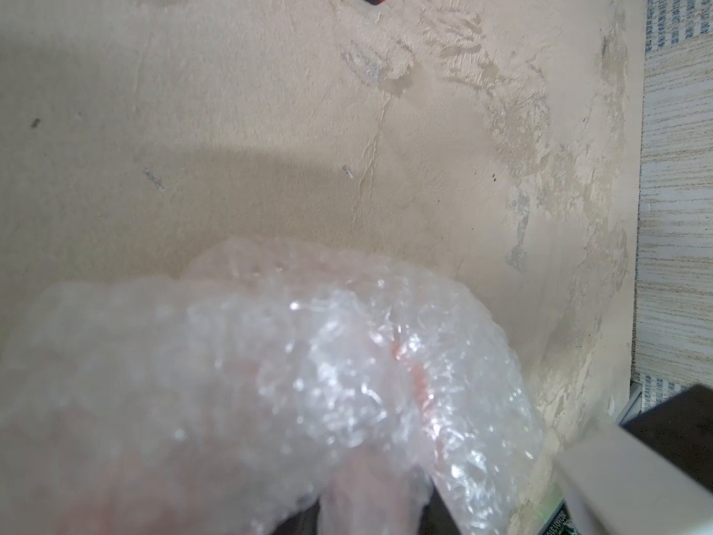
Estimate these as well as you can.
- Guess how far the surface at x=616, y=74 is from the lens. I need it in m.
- ~0.336 m
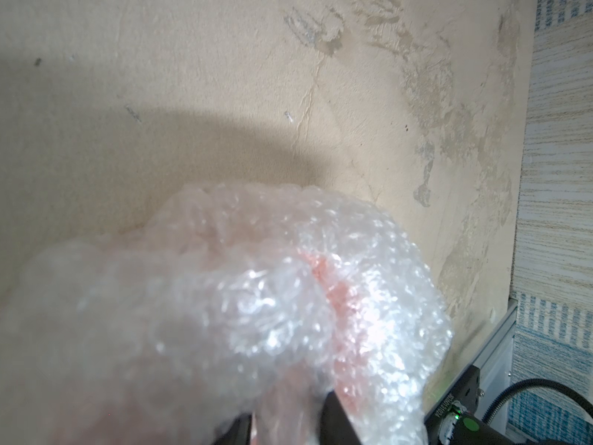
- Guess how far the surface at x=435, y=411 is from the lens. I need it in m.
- ~0.335 m
